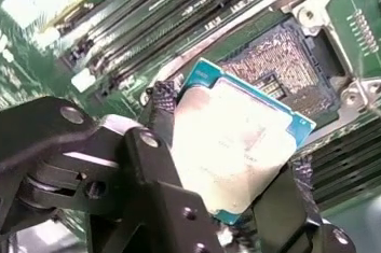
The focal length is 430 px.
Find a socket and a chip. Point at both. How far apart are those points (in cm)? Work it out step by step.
Socket: at (294, 58), depth ≈ 19.4 cm
Chip: at (249, 156), depth ≈ 14.5 cm
Offset across the image ≈ 5.5 cm
Depth offset = 19.4 - 14.5 = 4.9 cm
Distance = √(offset across the image² + depth offset²) = √(5.5² + 4.9²) = 7.4 cm
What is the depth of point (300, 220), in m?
0.130
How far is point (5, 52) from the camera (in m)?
0.200
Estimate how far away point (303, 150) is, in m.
0.226
